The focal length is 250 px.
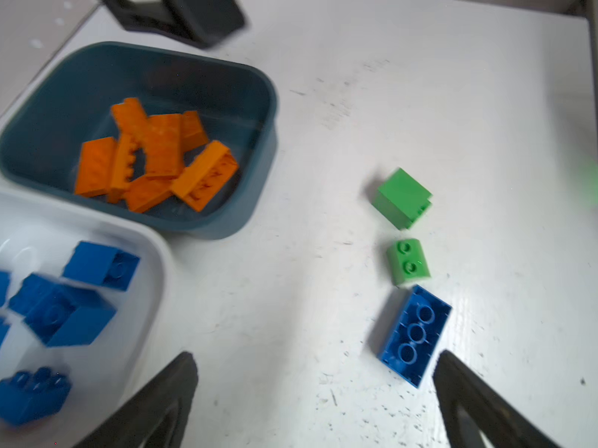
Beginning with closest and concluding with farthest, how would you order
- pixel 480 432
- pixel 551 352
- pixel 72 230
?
pixel 480 432 < pixel 551 352 < pixel 72 230

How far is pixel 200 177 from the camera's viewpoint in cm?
24.6

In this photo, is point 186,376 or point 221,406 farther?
point 221,406

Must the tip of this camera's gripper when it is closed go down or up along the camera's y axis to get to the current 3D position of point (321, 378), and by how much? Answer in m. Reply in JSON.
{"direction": "down", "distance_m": 0.070}

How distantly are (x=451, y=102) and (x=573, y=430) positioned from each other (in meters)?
0.301

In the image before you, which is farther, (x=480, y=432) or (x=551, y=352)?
(x=551, y=352)

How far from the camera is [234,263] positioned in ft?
0.818

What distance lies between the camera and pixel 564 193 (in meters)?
0.236

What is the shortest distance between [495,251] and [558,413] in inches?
4.71

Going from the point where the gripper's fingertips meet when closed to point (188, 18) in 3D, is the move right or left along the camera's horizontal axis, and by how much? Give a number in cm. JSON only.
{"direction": "left", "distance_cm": 3.8}

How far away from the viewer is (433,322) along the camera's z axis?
0.195m

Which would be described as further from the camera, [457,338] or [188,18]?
[457,338]

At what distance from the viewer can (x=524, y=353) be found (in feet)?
0.645

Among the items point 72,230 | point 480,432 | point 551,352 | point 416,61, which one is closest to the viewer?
point 480,432

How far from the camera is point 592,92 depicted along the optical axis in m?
0.272

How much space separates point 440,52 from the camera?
31.5 centimetres

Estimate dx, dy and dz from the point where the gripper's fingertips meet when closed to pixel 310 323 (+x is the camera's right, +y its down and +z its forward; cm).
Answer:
(0.6, 3.3, 12.8)

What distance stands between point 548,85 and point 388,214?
26.4 cm

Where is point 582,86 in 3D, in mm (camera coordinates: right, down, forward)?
(339, -154, 276)

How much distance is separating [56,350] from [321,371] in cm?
23.3

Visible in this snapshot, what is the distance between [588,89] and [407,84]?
210 mm

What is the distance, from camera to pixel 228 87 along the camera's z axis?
0.270m

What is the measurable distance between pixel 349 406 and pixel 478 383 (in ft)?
0.514

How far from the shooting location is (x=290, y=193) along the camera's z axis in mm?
268

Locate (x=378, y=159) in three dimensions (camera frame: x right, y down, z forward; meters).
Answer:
(0.088, -0.066, 0.271)

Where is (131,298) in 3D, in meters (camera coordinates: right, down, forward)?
(-0.154, 0.065, 0.245)

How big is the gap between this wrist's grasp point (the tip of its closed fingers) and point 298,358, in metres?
0.133
